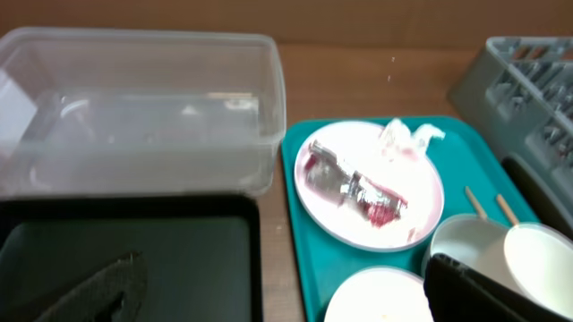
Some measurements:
### Please find the distance between the plate at pixel (406,173) and the gripper's fingertips. In meters, please. Number only.
0.334

